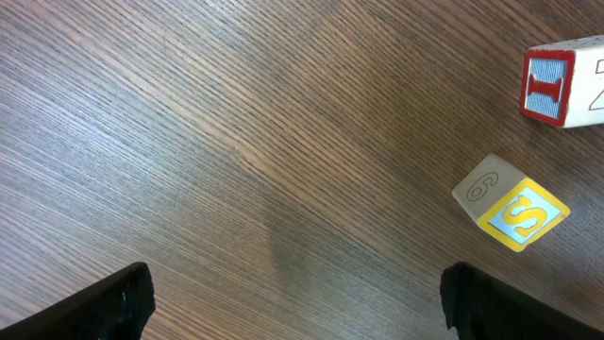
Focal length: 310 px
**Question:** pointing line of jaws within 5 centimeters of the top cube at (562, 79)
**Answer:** no

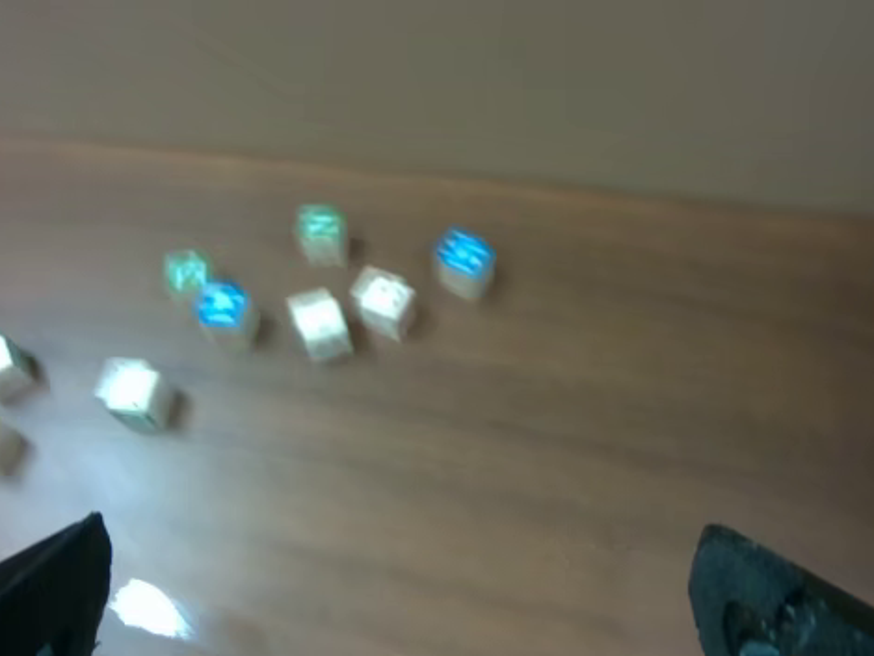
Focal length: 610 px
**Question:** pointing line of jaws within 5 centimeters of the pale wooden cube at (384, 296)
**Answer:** no

